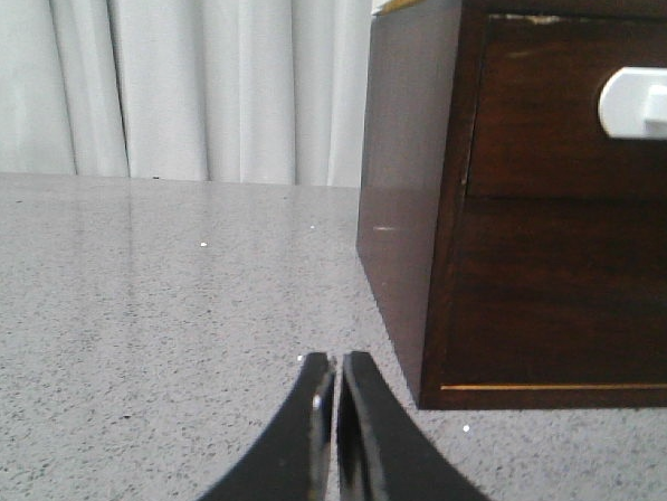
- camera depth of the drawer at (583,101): 246 millimeters
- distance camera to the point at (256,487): 68 millimeters
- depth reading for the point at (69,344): 341 millimeters
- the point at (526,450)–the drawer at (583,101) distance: 166 millimeters
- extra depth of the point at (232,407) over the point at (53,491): 57 millimeters
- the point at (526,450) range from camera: 270 millimeters
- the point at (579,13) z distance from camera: 235 millimeters
